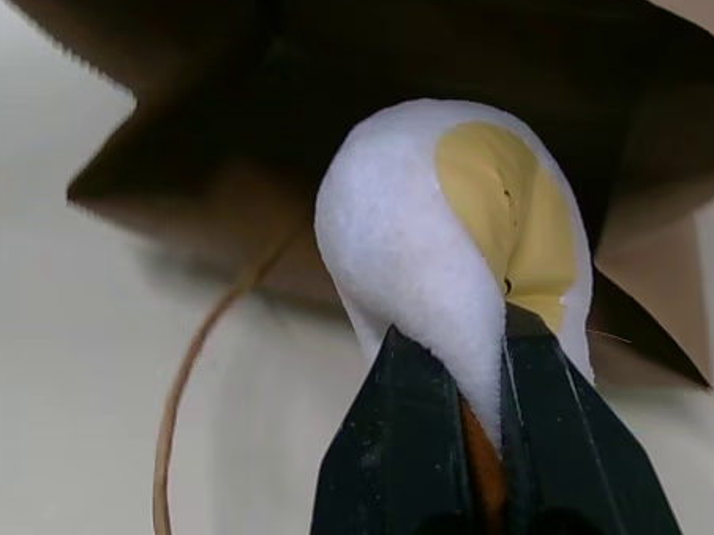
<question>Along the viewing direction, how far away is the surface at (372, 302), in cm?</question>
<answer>It's about 8.1 cm away.</answer>
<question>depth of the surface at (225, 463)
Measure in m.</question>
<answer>0.175 m from the camera.</answer>
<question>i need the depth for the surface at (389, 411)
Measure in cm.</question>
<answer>I'd say 6.5 cm.</answer>
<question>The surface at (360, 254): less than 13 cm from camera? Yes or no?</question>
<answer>Yes.</answer>
